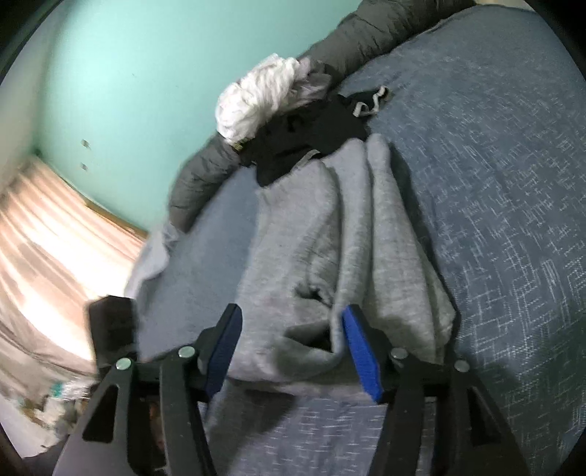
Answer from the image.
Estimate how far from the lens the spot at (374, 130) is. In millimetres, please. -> roughly 328 mm
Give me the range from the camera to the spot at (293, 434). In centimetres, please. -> roughly 16 cm
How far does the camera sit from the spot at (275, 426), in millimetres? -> roughly 180 mm
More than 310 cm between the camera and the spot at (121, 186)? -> no
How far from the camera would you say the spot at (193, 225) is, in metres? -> roughly 1.06 m
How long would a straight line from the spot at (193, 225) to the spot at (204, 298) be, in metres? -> roughly 0.68 m
